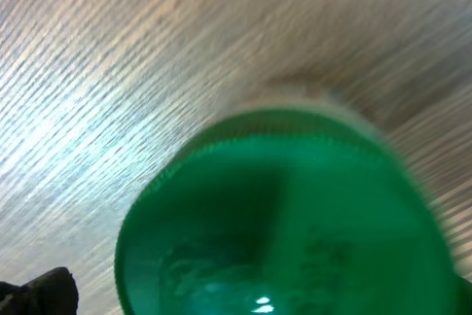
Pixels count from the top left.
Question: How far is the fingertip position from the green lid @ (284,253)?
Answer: Close to 2.8 centimeters.

